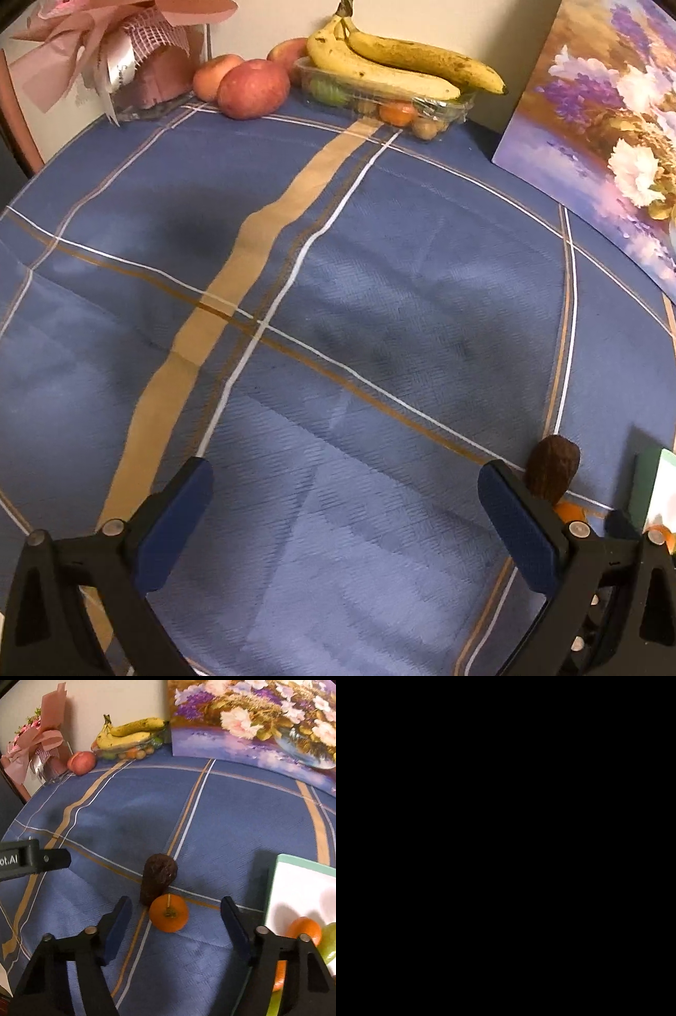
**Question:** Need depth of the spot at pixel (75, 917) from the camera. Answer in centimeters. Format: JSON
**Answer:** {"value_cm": 15.6}

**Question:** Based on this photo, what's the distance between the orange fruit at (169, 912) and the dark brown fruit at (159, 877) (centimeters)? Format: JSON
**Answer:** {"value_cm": 3.6}

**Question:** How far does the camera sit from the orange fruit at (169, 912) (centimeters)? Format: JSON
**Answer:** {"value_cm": 12.1}

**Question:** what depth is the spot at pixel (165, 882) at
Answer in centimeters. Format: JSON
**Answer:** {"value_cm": 14.8}

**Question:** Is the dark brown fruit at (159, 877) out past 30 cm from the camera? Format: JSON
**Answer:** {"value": false}

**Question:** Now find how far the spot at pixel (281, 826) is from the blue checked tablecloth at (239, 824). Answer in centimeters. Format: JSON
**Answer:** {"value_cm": 6.4}

